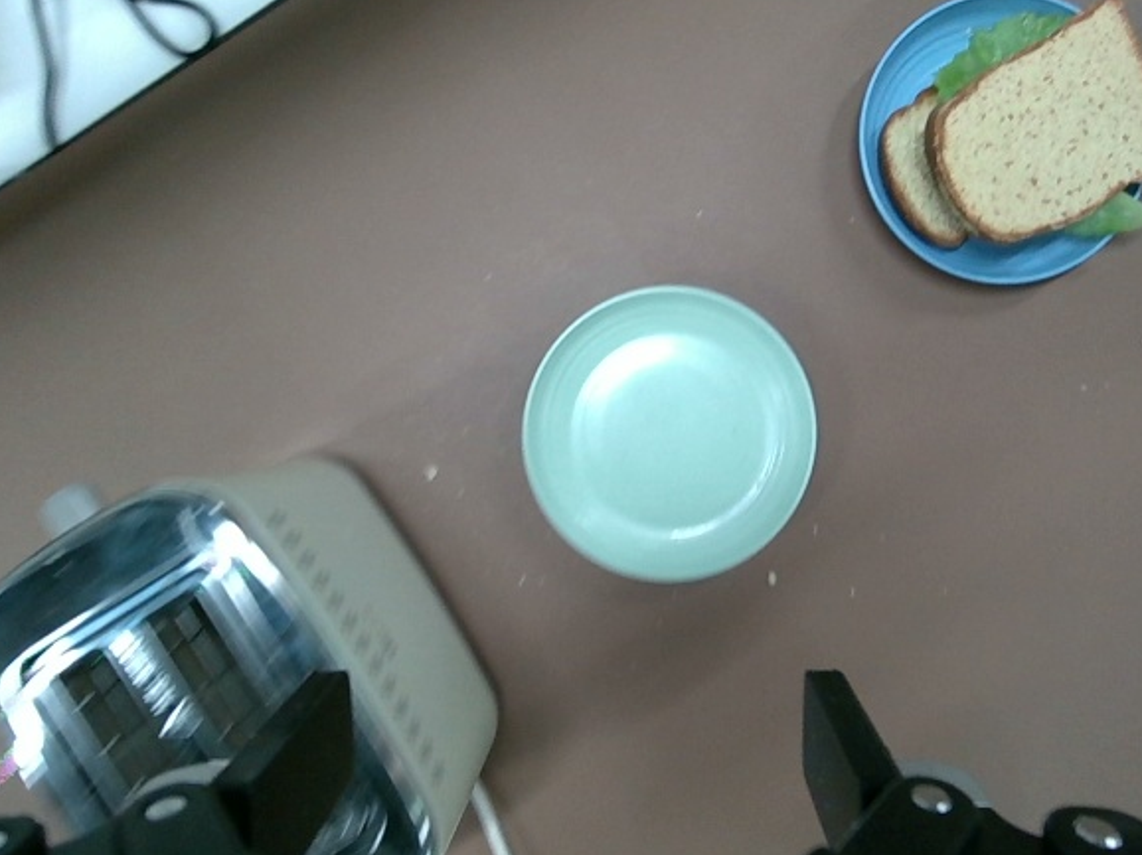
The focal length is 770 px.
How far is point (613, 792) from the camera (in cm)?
54.6
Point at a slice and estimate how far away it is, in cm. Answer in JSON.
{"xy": [1067, 123], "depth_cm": 47.6}
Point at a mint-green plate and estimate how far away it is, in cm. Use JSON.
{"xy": [668, 429], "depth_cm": 53.5}
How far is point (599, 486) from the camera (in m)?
0.535
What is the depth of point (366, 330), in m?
0.543
